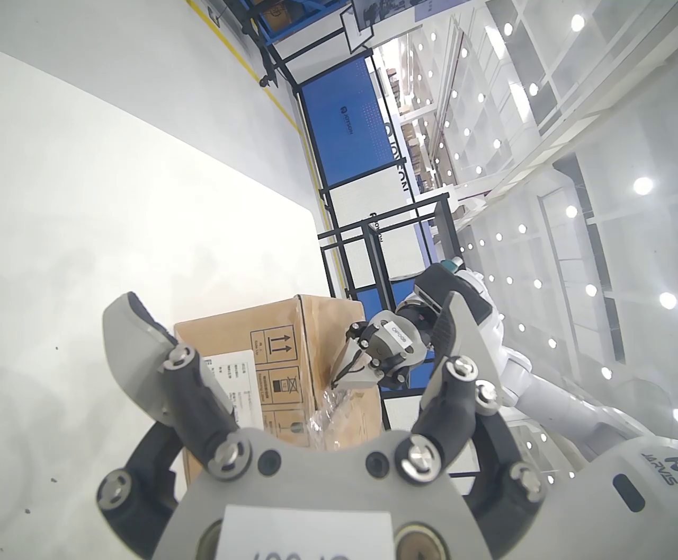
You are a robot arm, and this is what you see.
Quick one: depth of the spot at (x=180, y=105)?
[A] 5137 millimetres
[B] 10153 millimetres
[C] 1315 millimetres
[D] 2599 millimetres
[C]

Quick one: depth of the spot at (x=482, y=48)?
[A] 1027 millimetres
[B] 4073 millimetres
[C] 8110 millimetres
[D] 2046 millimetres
[B]

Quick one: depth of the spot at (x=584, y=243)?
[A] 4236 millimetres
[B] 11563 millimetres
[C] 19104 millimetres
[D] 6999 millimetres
[A]

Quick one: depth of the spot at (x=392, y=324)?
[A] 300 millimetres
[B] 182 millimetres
[A]

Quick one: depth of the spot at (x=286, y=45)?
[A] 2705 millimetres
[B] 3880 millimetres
[A]

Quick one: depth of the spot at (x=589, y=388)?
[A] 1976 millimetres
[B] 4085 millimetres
[B]

